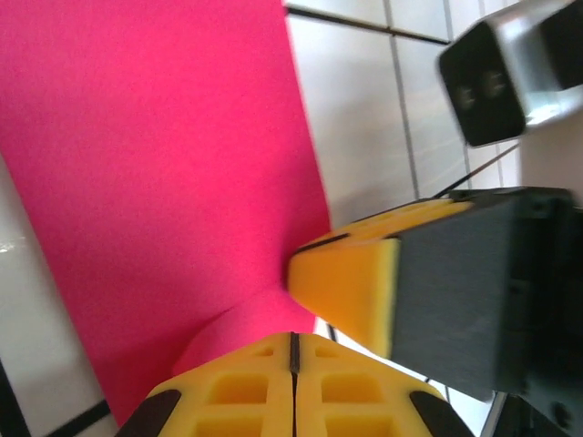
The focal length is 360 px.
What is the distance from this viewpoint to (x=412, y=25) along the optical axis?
21.6 centimetres

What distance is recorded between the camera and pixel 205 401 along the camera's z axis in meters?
0.06

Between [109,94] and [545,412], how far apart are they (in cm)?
15.0

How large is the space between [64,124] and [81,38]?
2.1 centimetres

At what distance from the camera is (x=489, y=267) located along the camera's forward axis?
0.10 m

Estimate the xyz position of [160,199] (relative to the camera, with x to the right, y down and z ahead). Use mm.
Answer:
(-34, -6, 95)

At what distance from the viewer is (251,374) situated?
0.234 ft

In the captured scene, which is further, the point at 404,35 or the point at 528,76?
the point at 404,35

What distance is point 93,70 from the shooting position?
0.08 m

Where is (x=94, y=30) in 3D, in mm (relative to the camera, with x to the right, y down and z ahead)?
(-46, -45, 84)

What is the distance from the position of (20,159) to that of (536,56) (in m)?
0.14

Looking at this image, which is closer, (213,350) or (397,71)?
(213,350)

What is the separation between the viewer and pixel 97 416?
8.2 cm

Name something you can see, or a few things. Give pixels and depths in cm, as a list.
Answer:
- paper [164, 164]: 9.6 cm

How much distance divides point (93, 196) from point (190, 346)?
0.05 metres

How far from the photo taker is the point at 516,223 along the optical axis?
4.12 inches

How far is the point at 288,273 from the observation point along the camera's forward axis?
0.13 metres

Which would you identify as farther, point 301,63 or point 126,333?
point 301,63
